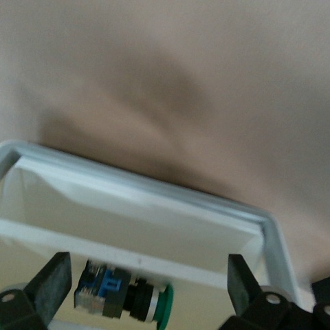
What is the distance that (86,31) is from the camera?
0.191 m

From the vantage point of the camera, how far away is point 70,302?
0.761 ft

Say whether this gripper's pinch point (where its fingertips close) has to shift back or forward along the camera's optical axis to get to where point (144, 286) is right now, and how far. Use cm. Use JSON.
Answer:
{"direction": "forward", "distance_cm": 6.1}

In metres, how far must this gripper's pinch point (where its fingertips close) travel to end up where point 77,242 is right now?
0.077

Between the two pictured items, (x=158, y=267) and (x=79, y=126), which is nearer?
(x=158, y=267)

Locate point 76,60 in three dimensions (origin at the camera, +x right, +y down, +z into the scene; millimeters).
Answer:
(-69, -81, 206)

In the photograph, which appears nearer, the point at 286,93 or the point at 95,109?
the point at 286,93

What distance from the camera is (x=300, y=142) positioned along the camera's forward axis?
221 mm

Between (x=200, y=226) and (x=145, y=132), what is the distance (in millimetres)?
113

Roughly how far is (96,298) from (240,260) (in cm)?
12.9

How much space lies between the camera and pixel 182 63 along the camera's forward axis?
7.69 inches

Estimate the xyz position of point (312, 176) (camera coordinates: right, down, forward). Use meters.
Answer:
(0.134, 0.010, 0.240)

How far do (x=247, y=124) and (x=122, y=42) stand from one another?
11.6 centimetres

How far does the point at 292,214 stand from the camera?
274mm

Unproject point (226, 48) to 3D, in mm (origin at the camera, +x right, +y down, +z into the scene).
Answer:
(43, -81, 184)

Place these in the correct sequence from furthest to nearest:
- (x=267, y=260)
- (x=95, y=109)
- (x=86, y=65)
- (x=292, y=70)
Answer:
(x=267, y=260) > (x=95, y=109) > (x=86, y=65) > (x=292, y=70)

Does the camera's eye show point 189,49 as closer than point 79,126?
Yes

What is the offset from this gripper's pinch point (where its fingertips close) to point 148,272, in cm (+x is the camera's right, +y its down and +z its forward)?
(-0.4, 2.4, 5.3)

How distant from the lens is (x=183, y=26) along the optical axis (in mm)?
180

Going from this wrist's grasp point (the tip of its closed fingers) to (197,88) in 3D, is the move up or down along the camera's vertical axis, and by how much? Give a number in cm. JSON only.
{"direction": "up", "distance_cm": 12.3}

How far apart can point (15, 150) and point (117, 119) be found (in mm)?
102

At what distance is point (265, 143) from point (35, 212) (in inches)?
9.74

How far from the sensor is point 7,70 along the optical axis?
0.220m

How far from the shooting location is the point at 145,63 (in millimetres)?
200

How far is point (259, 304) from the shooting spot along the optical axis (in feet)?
0.331

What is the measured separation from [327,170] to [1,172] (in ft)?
0.944

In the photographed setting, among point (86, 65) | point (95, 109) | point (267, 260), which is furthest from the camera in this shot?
point (267, 260)
